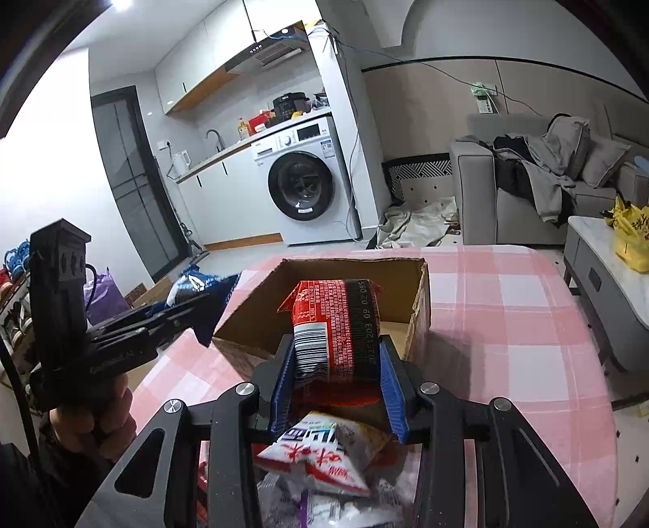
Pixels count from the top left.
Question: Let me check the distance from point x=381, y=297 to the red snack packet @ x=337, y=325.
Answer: 0.7 ft or so.

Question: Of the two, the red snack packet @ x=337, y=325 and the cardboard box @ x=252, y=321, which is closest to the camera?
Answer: The red snack packet is nearer.

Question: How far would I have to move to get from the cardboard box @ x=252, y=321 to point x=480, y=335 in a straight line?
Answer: 1.0 ft or so.

